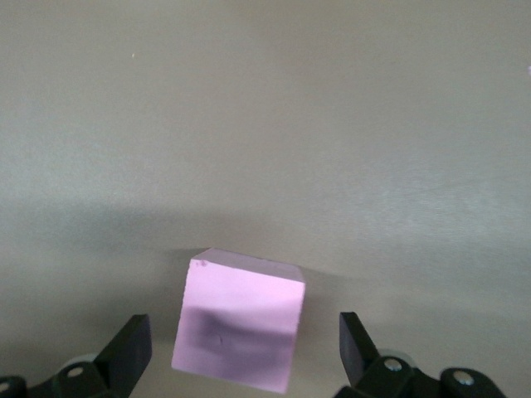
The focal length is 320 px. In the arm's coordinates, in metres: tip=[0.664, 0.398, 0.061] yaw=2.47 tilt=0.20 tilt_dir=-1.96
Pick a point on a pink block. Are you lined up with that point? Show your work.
Pink block: at (242, 303)
Going straight down, the gripper lands at: (247, 312)
Error right in the picture ≈ -0.003 m
Error up in the picture ≈ 0.005 m
Picture right, in the arm's axes = (cos(yaw), sin(yaw)) = (cos(2.47), sin(2.47)) = (-0.783, 0.622)
Picture up, in the arm's axes = (-sin(yaw), cos(yaw)) = (-0.622, -0.783)
Move = error right × picture right + error up × picture up = -0.003 × (-0.783, 0.622) + 0.005 × (-0.622, -0.783) = (-0.001, -0.006) m
Target = tip + move = (0.664, 0.398) + (-0.001, -0.006) = (0.663, 0.392) m
Distance to move = √((-0.001)² + (-0.006)²) = 0.006 m
Lined up (within 0.02 m)? 0.006 < 0.02, so yes
